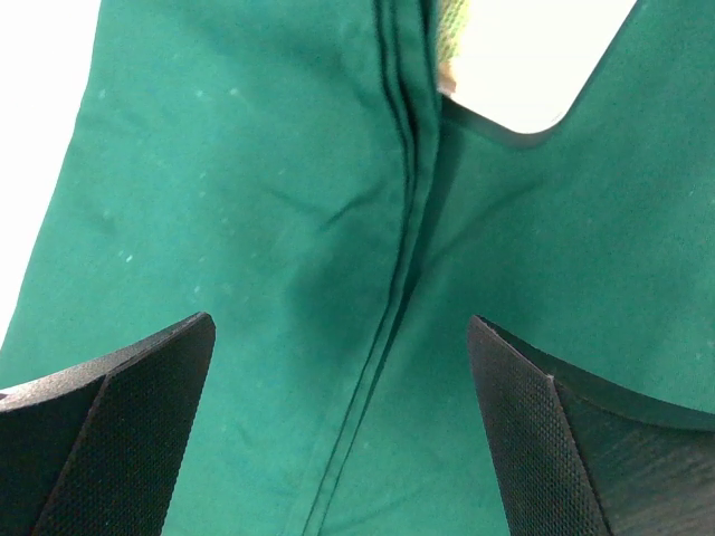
Tell which is farther away: pixel x=217, y=142 or pixel x=503, y=192. Format: JSON
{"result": "pixel x=217, y=142"}
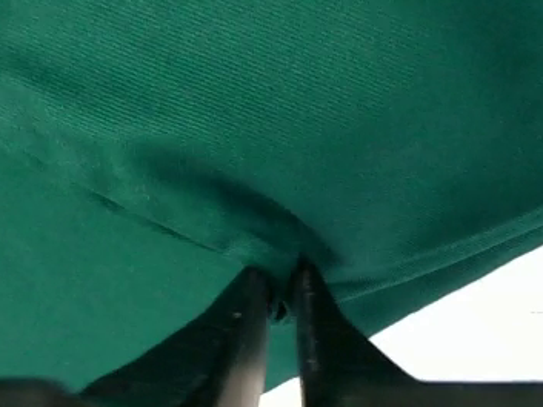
Tell which is farther away: pixel x=408, y=403 or pixel x=189, y=112. Format: JSON
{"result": "pixel x=189, y=112"}
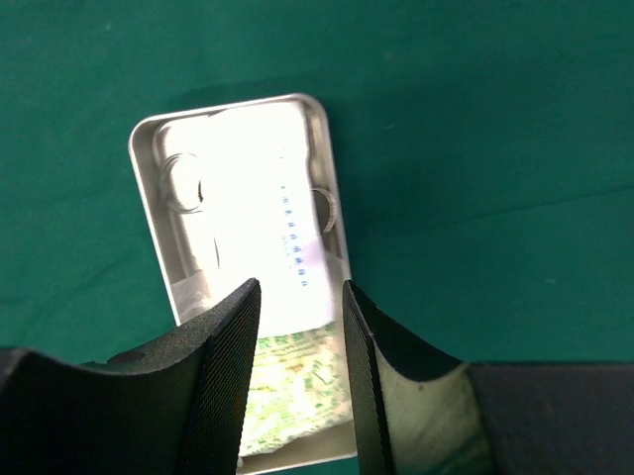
Tell which is farther away: pixel x=316, y=371 or pixel x=147, y=364. Format: JSON
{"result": "pixel x=316, y=371"}
